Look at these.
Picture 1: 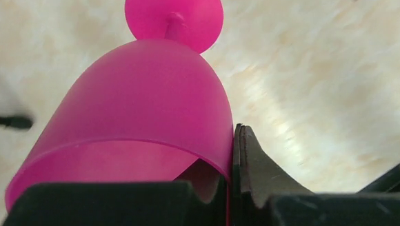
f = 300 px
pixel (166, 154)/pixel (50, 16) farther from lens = pixel (50, 16)
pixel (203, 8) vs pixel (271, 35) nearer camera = pixel (203, 8)
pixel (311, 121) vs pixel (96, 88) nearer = pixel (96, 88)
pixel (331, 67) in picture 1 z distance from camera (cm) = 44.7
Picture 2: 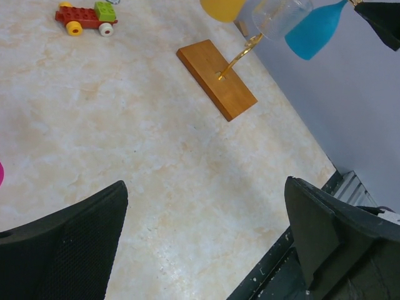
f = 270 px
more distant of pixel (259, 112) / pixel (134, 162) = pixel (259, 112)
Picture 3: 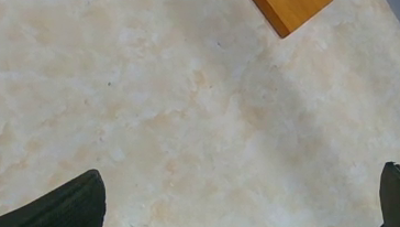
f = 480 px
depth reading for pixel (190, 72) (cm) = 54.0
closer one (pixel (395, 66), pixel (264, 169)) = pixel (264, 169)
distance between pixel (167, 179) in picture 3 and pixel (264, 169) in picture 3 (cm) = 12.2
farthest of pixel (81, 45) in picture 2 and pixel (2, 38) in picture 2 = pixel (81, 45) in picture 2
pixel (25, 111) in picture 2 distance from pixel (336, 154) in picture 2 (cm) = 83.6
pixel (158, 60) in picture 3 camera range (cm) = 52.5
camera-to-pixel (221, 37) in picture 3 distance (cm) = 58.0
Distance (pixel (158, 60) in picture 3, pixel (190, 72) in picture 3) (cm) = 3.9
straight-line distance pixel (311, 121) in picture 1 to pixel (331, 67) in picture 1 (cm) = 9.2
